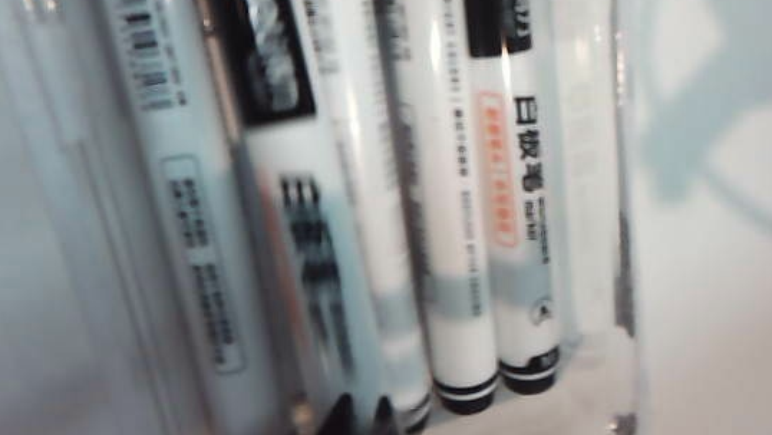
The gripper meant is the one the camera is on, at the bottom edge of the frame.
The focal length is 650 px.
Is the gripper's aim off the grooves seen at (x=597, y=105) by no more than 3 cm? Answer yes or no. no
Which way to the markers seen at (x=457, y=148) from the tool tip, left or right? right
What vertical offset, in the gripper frame, lies between the markers seen at (x=457, y=148) and the gripper's approach axis? 1.9 cm up
